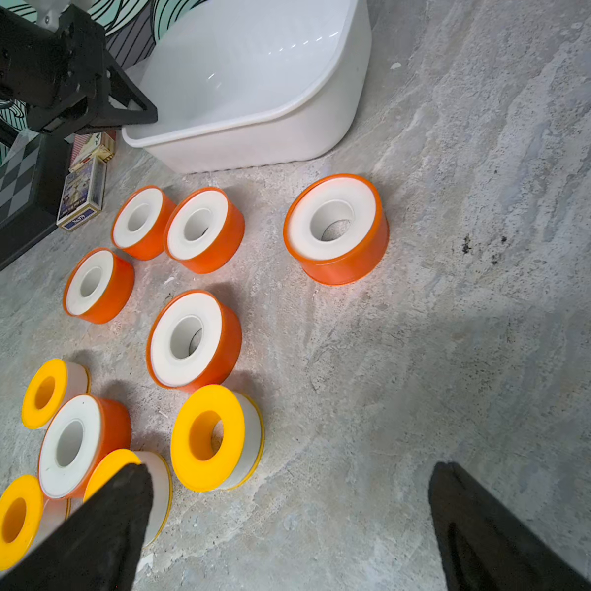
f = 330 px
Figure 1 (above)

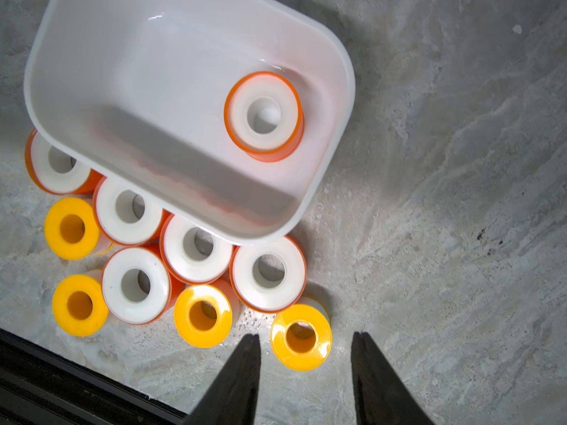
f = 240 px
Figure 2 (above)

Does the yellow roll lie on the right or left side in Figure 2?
left

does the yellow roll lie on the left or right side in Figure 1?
left

